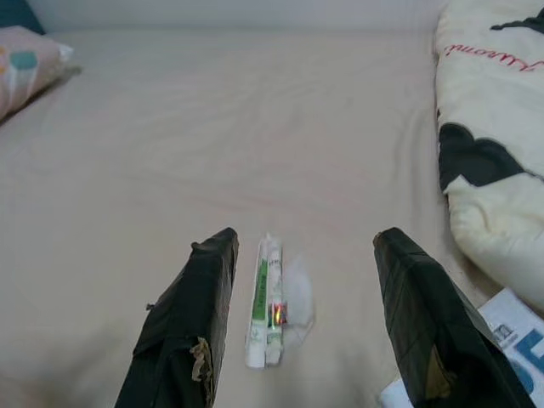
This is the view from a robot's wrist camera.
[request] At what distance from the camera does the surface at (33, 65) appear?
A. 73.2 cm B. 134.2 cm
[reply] A
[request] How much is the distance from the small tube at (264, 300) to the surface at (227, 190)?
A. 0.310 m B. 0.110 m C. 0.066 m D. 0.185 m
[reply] D
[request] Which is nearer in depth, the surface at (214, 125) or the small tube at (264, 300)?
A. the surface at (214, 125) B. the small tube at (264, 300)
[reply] B
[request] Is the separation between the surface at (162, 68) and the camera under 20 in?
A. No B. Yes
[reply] A
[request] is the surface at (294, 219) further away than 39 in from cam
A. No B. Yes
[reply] A
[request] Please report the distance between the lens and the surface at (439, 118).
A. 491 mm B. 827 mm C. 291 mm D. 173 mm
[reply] A
